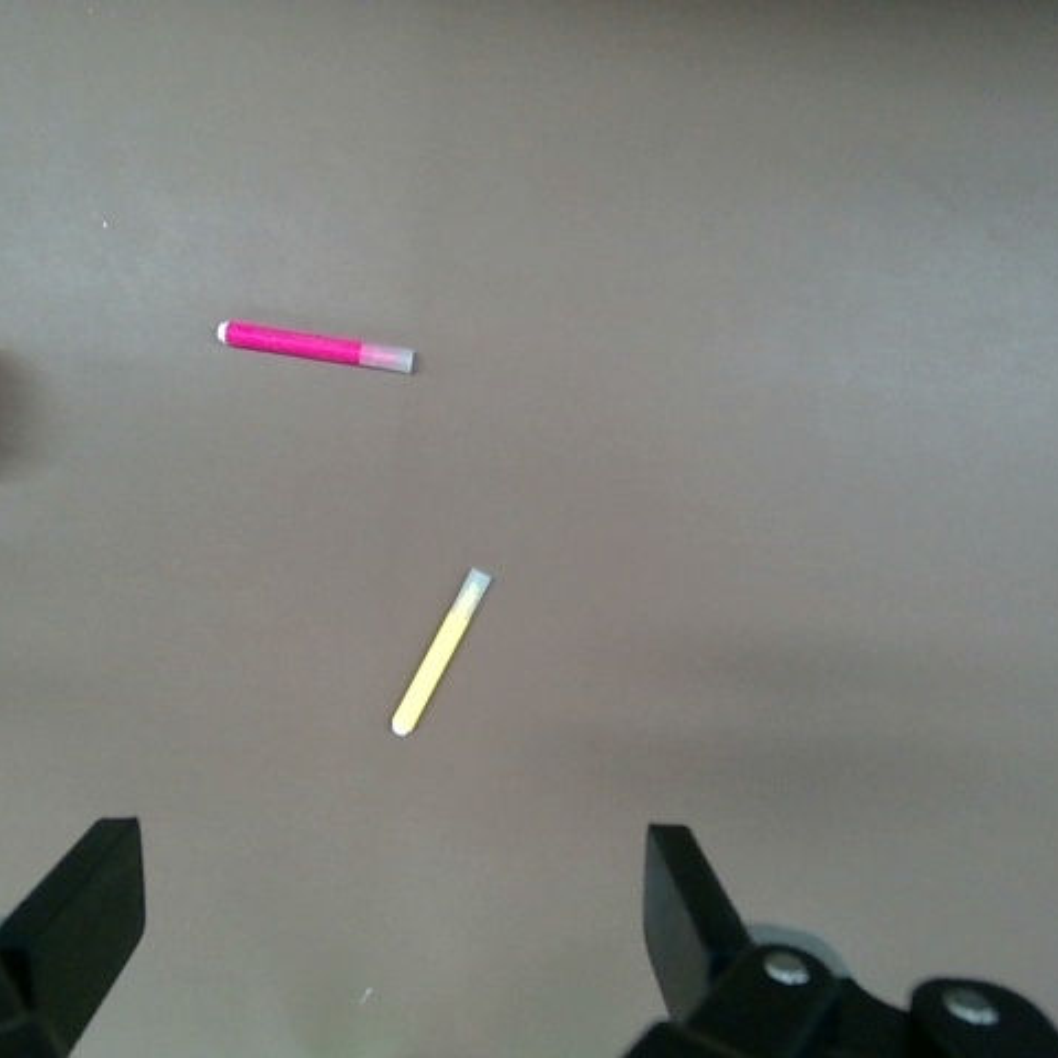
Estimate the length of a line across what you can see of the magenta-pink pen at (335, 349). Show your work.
Physical span ≈ 13.5 cm
Edge pixels: (217, 331), (413, 361)
Span in pixels = sqrt((413 - 217)^2 + (361 - 331)^2) = 198 px
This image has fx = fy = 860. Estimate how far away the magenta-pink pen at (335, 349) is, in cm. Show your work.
Depth = focal length * physical span / span in pixels = 860 * 13.5 / 198 = 58.6 cm
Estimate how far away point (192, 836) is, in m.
0.643
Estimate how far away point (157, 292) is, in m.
0.584
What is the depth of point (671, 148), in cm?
56.7
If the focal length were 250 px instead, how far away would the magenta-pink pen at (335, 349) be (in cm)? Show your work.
Depth = focal length * physical span / span in pixels = 250 * 13.5 / 198 = 17.0 cm
